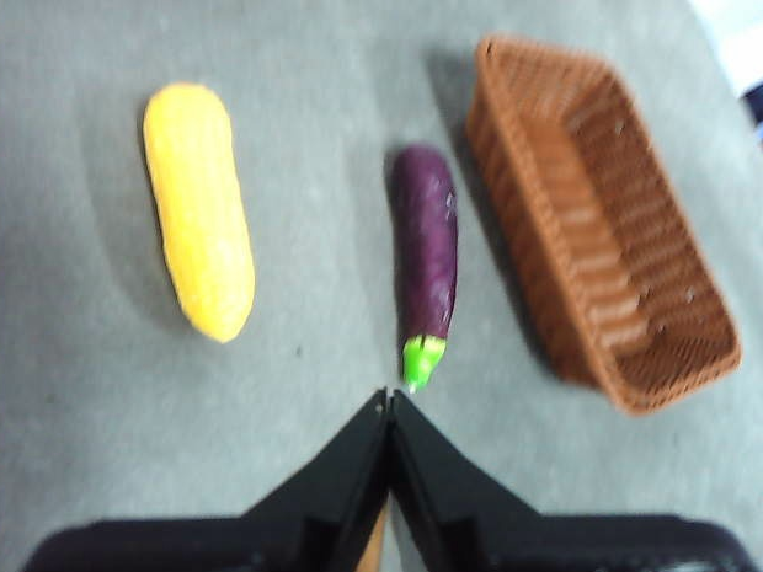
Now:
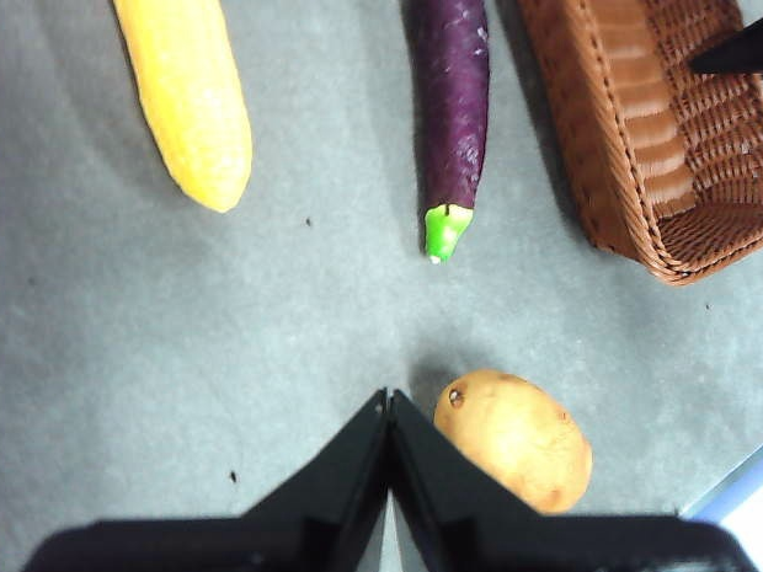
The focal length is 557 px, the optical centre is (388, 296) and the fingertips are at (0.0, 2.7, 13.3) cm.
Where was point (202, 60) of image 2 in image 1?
[219, 219]
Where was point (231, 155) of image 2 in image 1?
[236, 294]
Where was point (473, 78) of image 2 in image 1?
[443, 236]
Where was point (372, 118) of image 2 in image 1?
[358, 266]
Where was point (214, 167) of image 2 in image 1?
[221, 304]
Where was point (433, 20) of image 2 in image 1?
[410, 191]
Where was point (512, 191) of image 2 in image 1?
[482, 329]
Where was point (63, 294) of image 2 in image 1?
[76, 411]
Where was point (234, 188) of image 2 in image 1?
[236, 322]
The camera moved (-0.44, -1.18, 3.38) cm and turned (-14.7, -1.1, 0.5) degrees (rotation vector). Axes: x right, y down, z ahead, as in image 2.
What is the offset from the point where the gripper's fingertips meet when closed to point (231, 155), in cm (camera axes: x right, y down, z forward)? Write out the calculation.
In image 1: (236, 294)
Lens distortion: small, but the parallax is too slight for a reliable depth
Estimated depth: about 22.7 cm
Right of the camera = (x - centre x) * depth / focal length = (231 - 388) * 22.7 / 557 = -6.4 cm
Down from the camera = (y - centre y) * depth / focal length = (155 - 296) * 22.7 / 557 = -5.7 cm
Offset = (right, down, depth) - fingertips = (-6.4, -5.7, 22.7) - (0.0, 2.7, 13.3) = (-6.4, -8.4, 9.4) cm
Would closing now pinch that exact spot? no
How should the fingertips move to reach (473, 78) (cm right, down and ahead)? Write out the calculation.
In image 1: (443, 236)
Lens distortion: small
Without the rotation = (443, 236) rotated by (14.7, 1.1, -0.5) degrees = (457, 83)
Disparity in x = 457 - 473 = -16 px
Pixels from centre = 457 - 388 = 69 px
Depth = (focal length * move right - pixels from centre * move ahead) / disparity = (557 * (-0.44) - 69 * 3.38) / (-16) = (-245.08 - 233.22) / (-16) = -478.3 / (-16) = 29.9 cm
Right of the camera = (x - centre x) * depth / focal length = (473 - 388) * 29.9 / 557 = 4.6 cm
Down from the camera = (y - centre y) * depth / focal length = (78 - 296) * 29.9 / 557 = -11.7 cm
Offset = (right, down, depth) - fingertips = (4.6, -11.7, 29.9) - (0.0, 2.7, 13.3) = (4.6, -14.4, 16.6) cm
Would closing now pinch that exact spot? no
